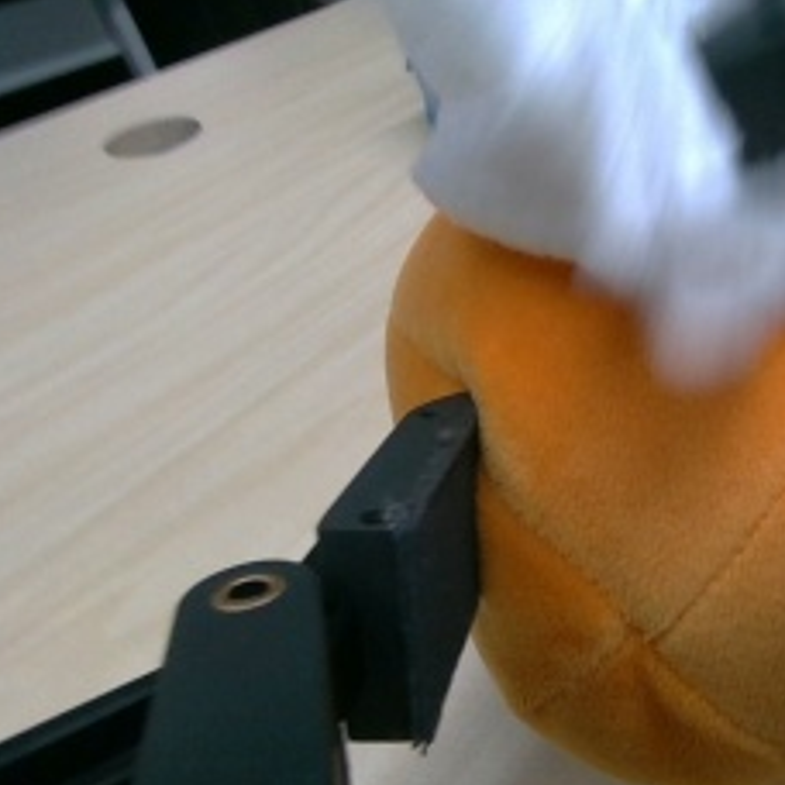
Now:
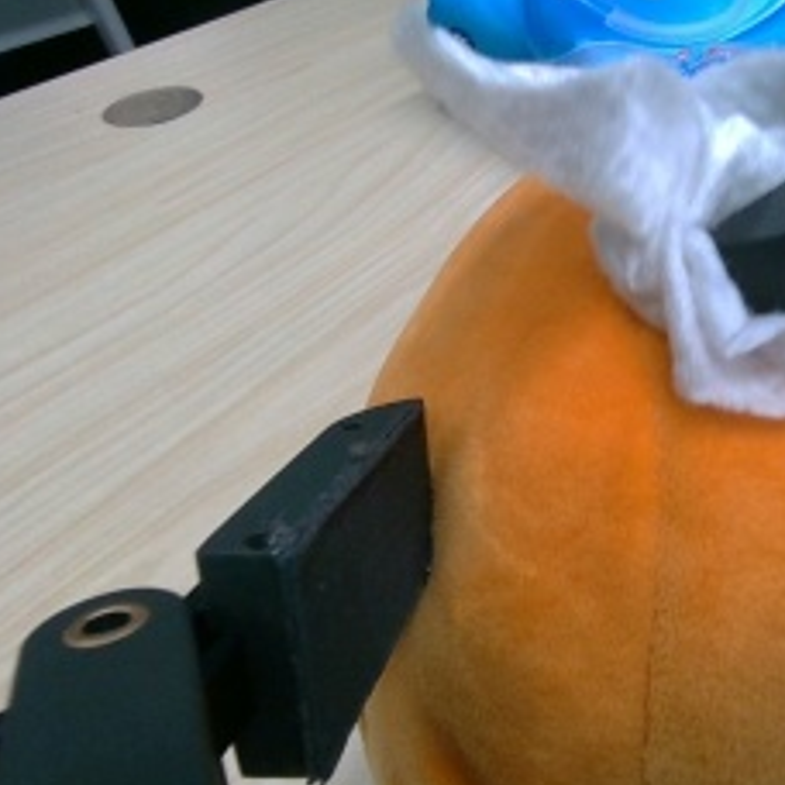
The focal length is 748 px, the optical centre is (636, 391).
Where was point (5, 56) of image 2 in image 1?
[37, 86]
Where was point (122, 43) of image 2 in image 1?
[146, 71]
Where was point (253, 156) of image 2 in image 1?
[246, 185]
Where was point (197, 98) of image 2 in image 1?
[196, 128]
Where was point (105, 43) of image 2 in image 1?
[130, 72]
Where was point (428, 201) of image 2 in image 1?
[414, 227]
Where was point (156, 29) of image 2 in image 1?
[181, 56]
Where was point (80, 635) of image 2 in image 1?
on the gripper
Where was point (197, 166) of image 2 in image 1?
[192, 196]
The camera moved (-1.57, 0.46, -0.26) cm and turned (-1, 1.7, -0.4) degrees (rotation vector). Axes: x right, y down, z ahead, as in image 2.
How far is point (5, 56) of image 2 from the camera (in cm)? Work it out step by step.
In image 1: (37, 86)
Lens distortion: too large to triangulate
Depth by eye ≈ 149.0 cm
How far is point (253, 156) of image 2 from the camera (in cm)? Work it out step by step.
In image 1: (246, 185)
Lens distortion: small
Corrected for the turn = (246, 185) rotated by (1, -1.7, 0.4) degrees = (217, 165)
Parallax in x = 217 - 253 = -36 px
Pixels from centre = 217 - 636 = -419 px
Depth = (focal length * move right - pixels from centre * move ahead) / parallax = (748 * (-1.57) - (-419) * (-0.26)) / (-36) = (-1174.36 - 108.94) / (-36) = -1283.3 / (-36) = 35.6 cm
